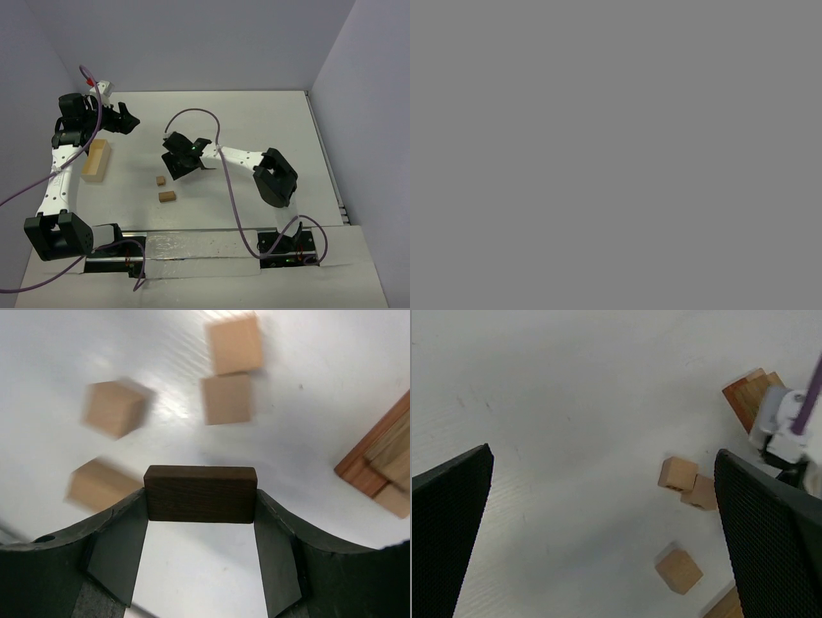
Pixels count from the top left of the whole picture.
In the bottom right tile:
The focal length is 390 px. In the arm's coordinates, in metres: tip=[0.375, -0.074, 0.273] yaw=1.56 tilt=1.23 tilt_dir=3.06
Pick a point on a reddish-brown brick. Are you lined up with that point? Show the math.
Reddish-brown brick: pixel (750, 395)
Going straight down, the gripper lands at: (558, 509)
Error right in the picture ≈ 0.204 m
Error up in the picture ≈ 0.126 m
Picture right, in the arm's axes = (cos(yaw), sin(yaw)) = (cos(1.56), sin(1.56)) = (0.011, 1.000)
Picture up, in the arm's axes = (-sin(yaw), cos(yaw)) = (-1.000, 0.011)
Move = error right × picture right + error up × picture up = 0.204 × (0.011, 1.000) + 0.126 × (-1.000, 0.011) = (-0.124, 0.205) m
Target = tip + move = (0.375, -0.074) + (-0.124, 0.205) = (0.251, 0.131) m
Distance to move = √((-0.124)² + 0.205²) = 0.240 m
Lined up (within 0.02 m)? 0.240 ≥ 0.02, so no
